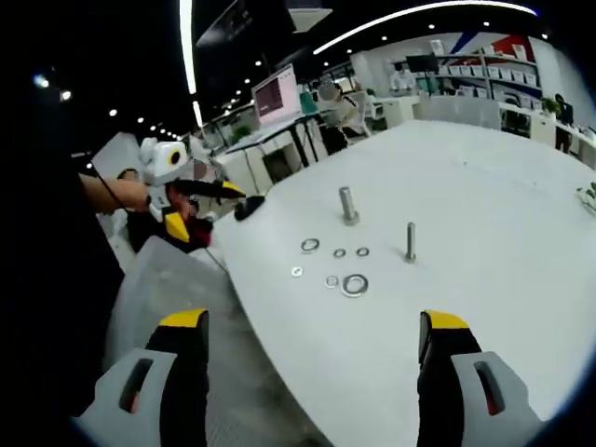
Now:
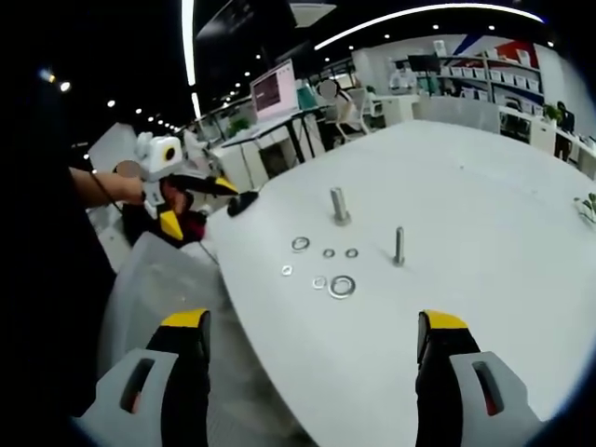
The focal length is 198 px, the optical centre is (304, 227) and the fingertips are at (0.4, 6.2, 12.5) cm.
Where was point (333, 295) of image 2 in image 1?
[346, 294]
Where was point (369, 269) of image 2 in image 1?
[381, 267]
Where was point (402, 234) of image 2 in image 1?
[413, 229]
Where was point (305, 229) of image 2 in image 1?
[314, 230]
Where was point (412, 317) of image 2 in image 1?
[415, 316]
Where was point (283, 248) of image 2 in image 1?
[292, 250]
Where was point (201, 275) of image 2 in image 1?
[210, 280]
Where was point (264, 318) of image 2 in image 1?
[276, 321]
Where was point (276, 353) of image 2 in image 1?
[288, 356]
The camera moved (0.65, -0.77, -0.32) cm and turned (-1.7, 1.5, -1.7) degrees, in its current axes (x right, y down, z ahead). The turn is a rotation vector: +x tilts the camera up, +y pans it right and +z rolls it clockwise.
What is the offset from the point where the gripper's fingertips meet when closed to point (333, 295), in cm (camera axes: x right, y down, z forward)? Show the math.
In image 1: (346, 294)
Lens distortion: small
Without the rotation = (346, 294) rotated by (1.7, -1.5, 1.7) degrees = (338, 288)
Parallax in y = 288 - 295 = -7 px, too small to triangulate
Depth ~ 23.7 cm
Right of the camera ~ 3.6 cm
Down from the camera ~ 8.5 cm
From the fingertips = (right, down, depth) - fingertips = (3.6, 8.5, 23.7) - (0.4, 6.2, 12.5) = (3.2, 2.3, 11.2) cm
Would closing now pinch that exact spot? no
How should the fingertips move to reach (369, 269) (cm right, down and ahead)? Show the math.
In image 1: (381, 267)
Lens distortion: small
Without the rotation = (381, 267) rotated by (1.7, -1.5, 1.7) degrees = (374, 263)
Parallax in y = 263 - 269 = -6 px, too small to triangulate
Depth ~ 25.1 cm
Right of the camera ~ 8.6 cm
Down from the camera ~ 5.6 cm
From the fingertips = (right, down, depth) - fingertips = (8.6, 5.6, 25.1) - (0.4, 6.2, 12.5) = (8.2, -0.6, 12.6) cm
Would closing now pinch that exact spot? no
